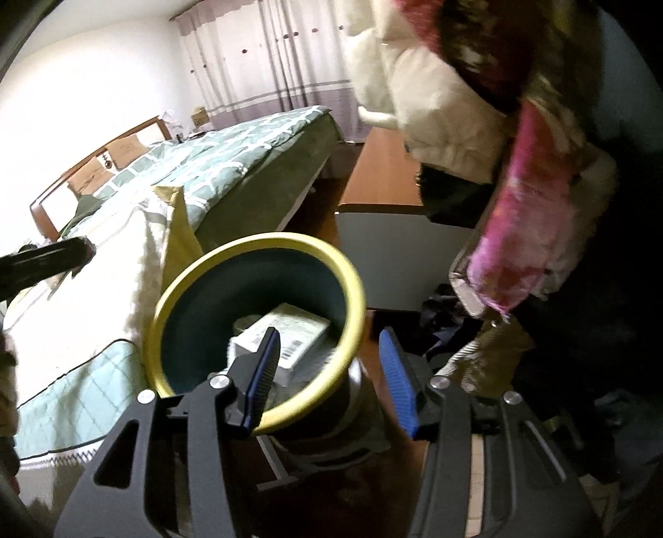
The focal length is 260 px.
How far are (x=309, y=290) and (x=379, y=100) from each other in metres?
0.252

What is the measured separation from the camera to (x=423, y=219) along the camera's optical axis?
0.543 m

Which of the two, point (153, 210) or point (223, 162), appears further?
point (223, 162)

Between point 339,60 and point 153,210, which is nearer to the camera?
point 153,210

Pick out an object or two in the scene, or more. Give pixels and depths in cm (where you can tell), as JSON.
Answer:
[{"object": "bin", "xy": [257, 244], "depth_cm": 31.0}, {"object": "carton", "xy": [286, 331]}]

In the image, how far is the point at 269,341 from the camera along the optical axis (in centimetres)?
10.4

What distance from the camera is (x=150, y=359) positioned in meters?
0.192

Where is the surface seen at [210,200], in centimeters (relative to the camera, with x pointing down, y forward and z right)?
(-24.6, 78.4, -40.7)

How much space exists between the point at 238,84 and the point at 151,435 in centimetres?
350.8

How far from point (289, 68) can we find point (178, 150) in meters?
1.546

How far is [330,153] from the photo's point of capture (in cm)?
182.7

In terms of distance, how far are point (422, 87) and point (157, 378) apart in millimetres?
342

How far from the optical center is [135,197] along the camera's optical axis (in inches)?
15.09

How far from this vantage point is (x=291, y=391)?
0.902ft

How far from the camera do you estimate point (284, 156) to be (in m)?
1.217

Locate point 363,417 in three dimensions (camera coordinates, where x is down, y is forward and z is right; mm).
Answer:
(293, 450, 69)

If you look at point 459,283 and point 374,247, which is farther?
point 374,247

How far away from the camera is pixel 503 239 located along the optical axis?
0.455 feet
